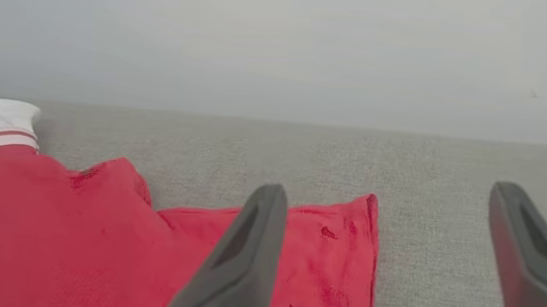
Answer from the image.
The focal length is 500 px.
Am I right that point (x=359, y=117) is closer to the camera than point (x=250, y=237), or not? Write 1 for yes and 0 for no.
Answer: 0
In this picture, how far from the camera is point (x=352, y=154)?
Answer: 37.7 cm
Let me know the depth of point (x=117, y=284).
Answer: 29.7 cm
Work out how far point (x=250, y=237) is from point (x=111, y=117).
Answer: 37.3 cm
Which one is deeper in the image, point (x=111, y=117) or point (x=328, y=90)?
Answer: point (x=328, y=90)
Estimate the distance between the camera and point (x=358, y=83).
Answer: 56.4 cm
